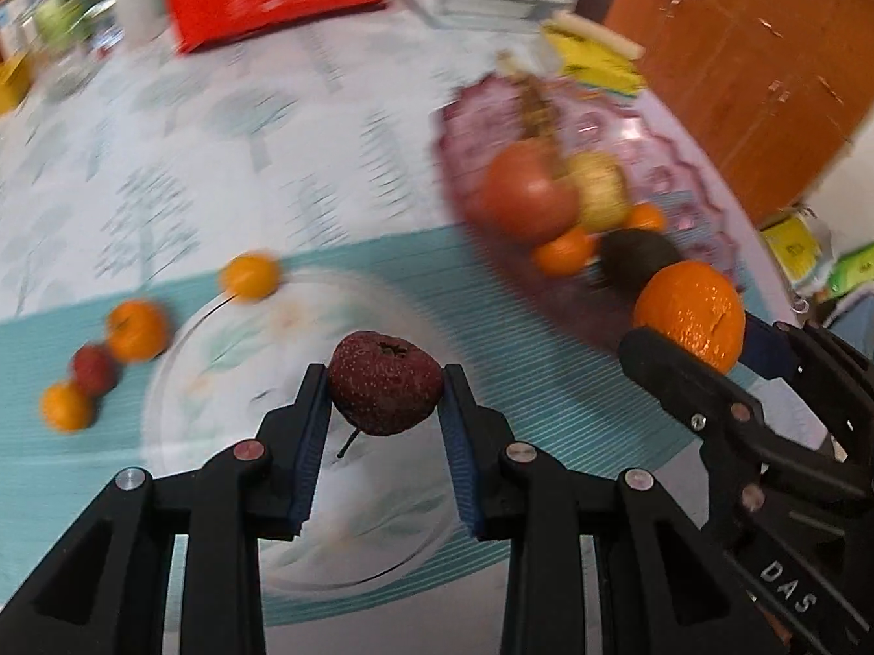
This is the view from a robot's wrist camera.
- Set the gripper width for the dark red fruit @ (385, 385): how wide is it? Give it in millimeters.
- 32 millimeters
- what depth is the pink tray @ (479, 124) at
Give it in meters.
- 0.289 meters
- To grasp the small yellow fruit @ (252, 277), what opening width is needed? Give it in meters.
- 0.038 meters
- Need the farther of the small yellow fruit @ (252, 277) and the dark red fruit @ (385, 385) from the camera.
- the small yellow fruit
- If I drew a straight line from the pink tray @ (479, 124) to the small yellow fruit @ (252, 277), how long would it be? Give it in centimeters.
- 20.3 centimeters
